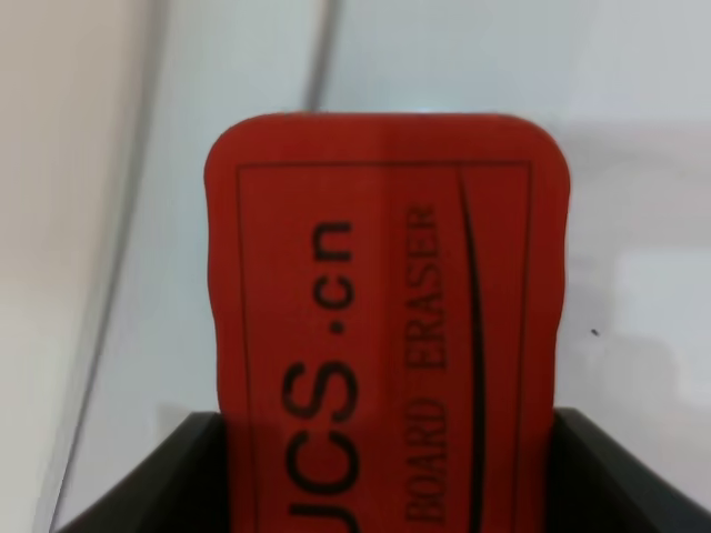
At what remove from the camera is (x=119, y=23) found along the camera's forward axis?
0.17 meters

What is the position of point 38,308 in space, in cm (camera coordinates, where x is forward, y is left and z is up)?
(19.7, 9.1, -1.3)

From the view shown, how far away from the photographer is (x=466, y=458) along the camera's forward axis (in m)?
0.10

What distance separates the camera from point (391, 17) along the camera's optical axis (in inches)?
6.42

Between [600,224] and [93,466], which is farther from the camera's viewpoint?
[93,466]

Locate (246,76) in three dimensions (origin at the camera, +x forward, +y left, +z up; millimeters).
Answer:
(172, 27, 47)

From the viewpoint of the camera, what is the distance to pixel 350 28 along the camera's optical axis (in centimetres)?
16.5

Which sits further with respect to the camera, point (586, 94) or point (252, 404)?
point (586, 94)

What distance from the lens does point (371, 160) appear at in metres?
0.09

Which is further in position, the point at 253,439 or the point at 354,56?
the point at 354,56

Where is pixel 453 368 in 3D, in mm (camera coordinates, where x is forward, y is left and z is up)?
(97, -14, -15)

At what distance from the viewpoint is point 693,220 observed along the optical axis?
16.3 cm

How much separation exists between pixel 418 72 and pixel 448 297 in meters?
0.09

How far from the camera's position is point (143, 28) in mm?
174

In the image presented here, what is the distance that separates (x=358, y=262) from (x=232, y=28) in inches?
3.94

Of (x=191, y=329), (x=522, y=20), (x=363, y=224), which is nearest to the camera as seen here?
(x=363, y=224)

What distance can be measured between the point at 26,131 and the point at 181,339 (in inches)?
2.77

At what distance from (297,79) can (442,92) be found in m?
0.04

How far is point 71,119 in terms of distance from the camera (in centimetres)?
18.2

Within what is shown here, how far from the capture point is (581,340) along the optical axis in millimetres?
174

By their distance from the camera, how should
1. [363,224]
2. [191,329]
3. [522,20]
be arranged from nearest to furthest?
[363,224] → [522,20] → [191,329]

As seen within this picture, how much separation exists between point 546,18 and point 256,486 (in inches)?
4.76

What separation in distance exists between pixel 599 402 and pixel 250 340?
11.4 cm
